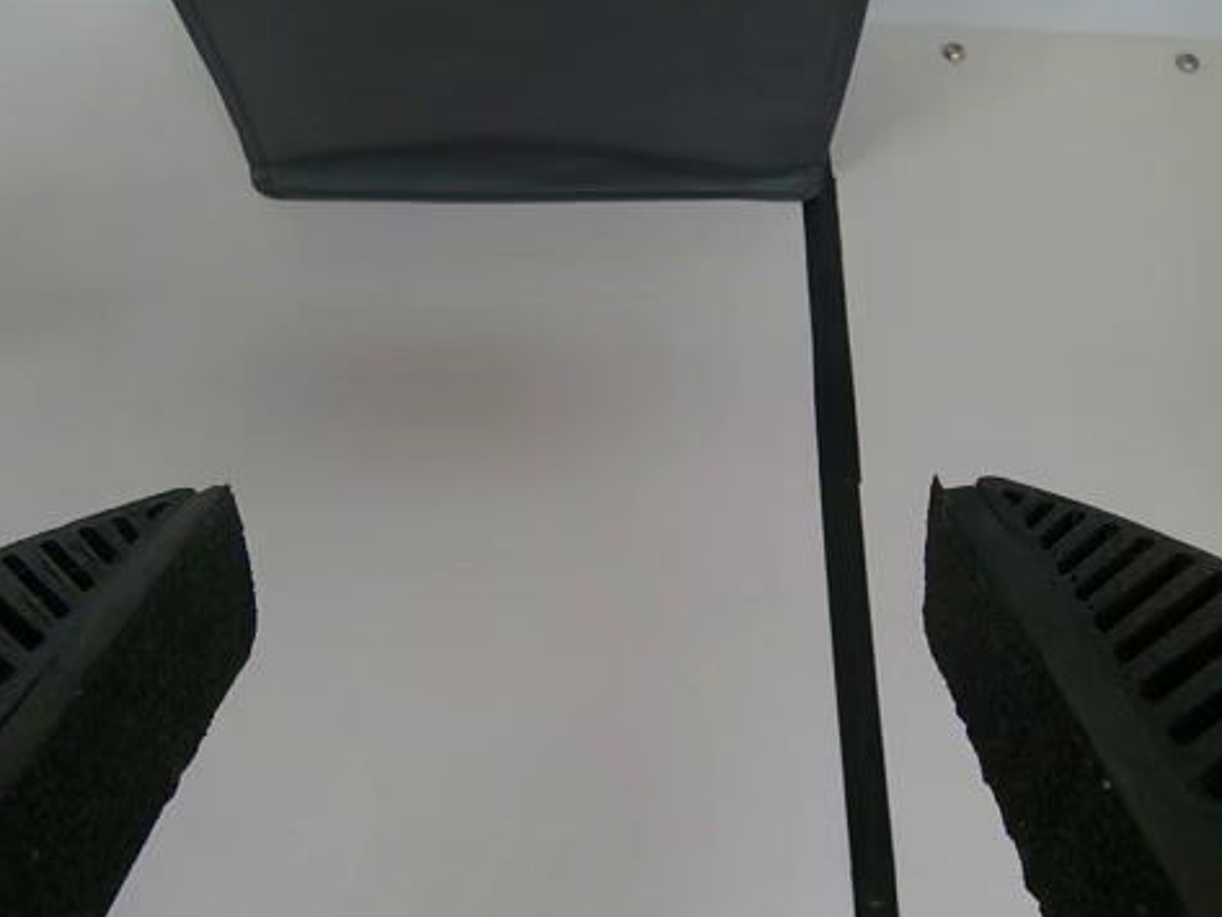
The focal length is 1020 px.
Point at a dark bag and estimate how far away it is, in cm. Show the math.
Location: (427, 9)
Edge pixels: (182, 12), (861, 12)
Apparent span = 861 - 182 = 679 px
True span: about 28.8 cm
Distance = focal length * true span / apparent span = 1020 * 28.8 / 679 = 43.3 cm
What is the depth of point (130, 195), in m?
0.521
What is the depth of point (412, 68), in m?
0.446
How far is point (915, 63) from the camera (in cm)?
58.6
